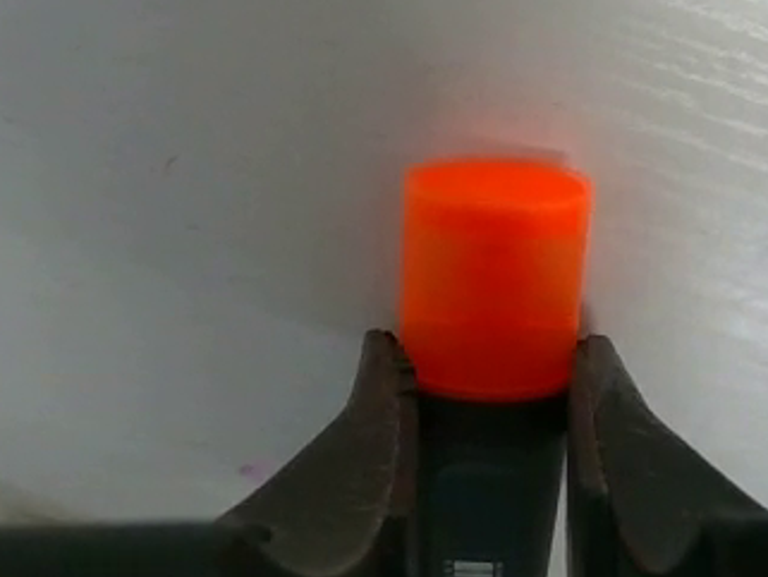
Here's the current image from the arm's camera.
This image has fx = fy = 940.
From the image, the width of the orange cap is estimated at 2.5 centimetres.
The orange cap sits 12.4 centimetres from the camera.
